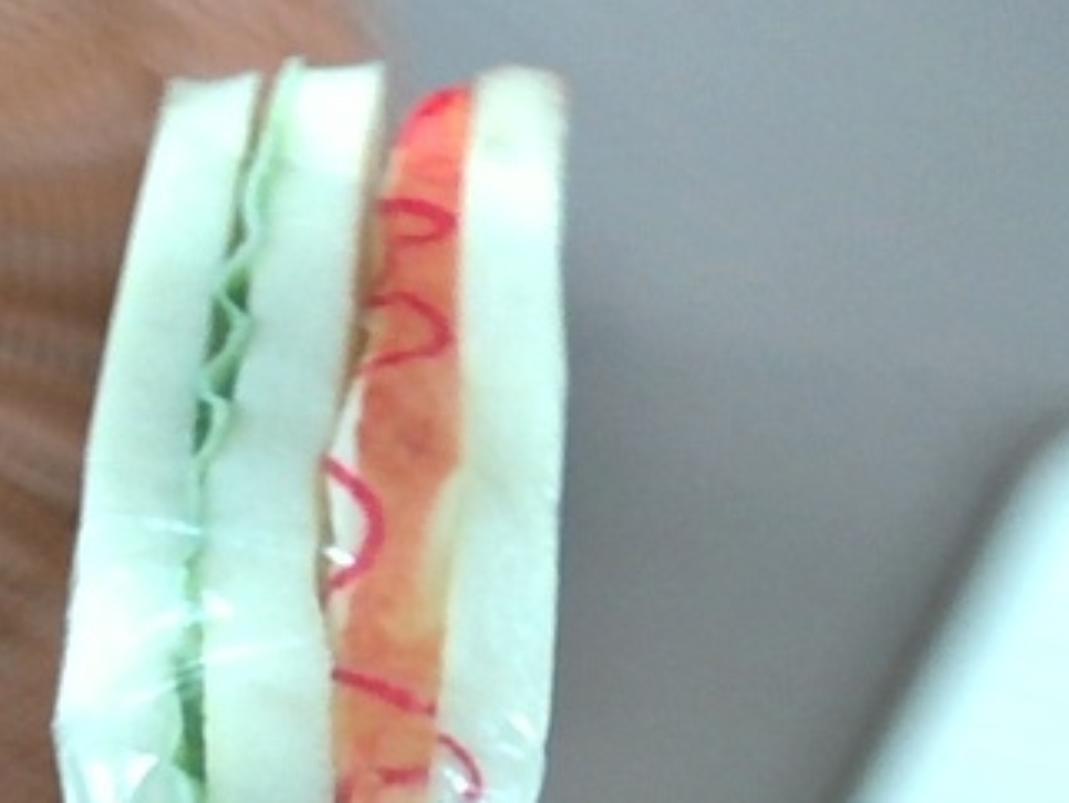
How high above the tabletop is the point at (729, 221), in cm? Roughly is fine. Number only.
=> 0
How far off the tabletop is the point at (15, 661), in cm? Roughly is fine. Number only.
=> 2
